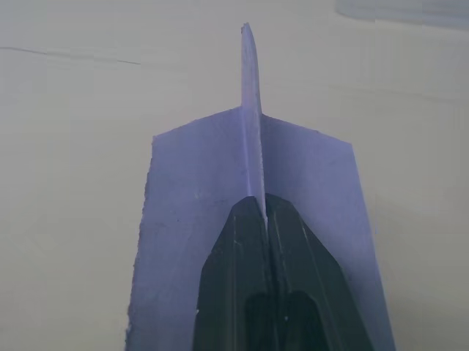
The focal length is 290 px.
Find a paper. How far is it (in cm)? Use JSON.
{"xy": [206, 166], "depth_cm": 11.8}
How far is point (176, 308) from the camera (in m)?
0.086
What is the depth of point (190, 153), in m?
0.127
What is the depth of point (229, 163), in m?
0.112
